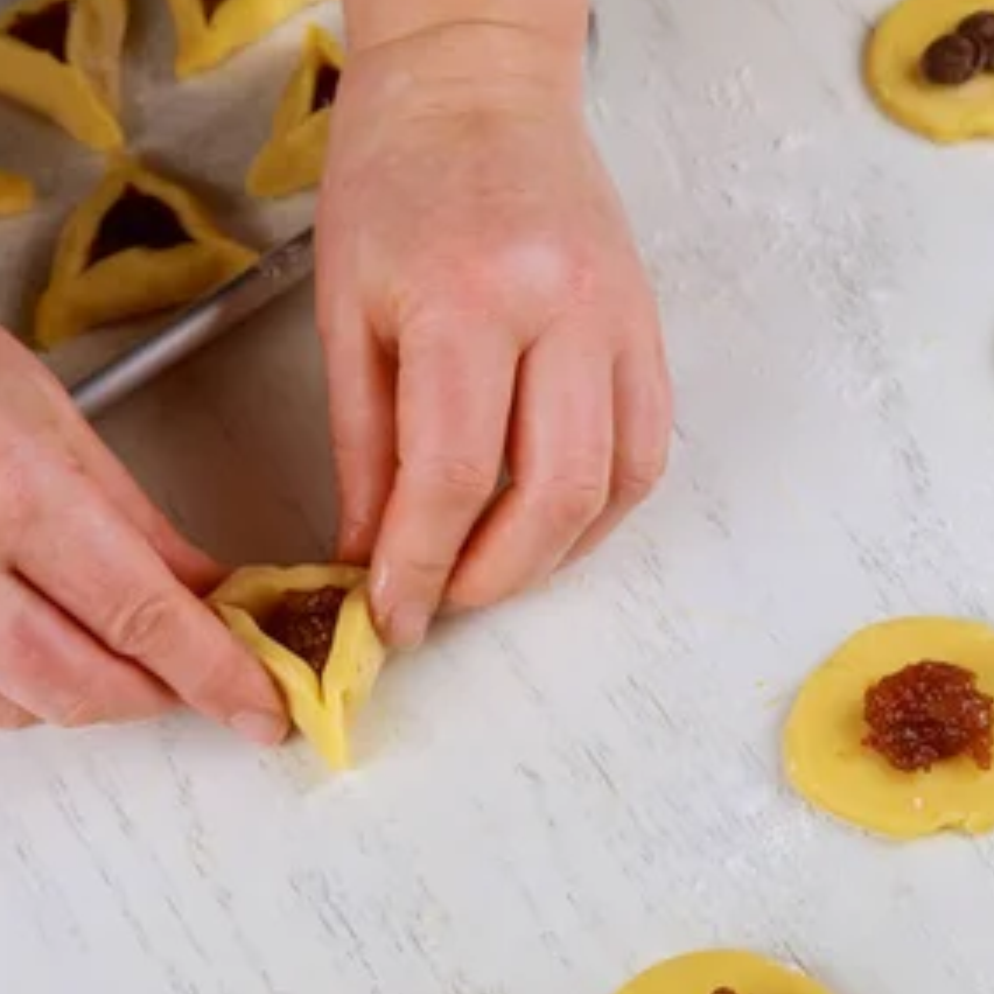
The estimated depth of the folded dough triangle at (131, 257) from the camera is 1003 mm.
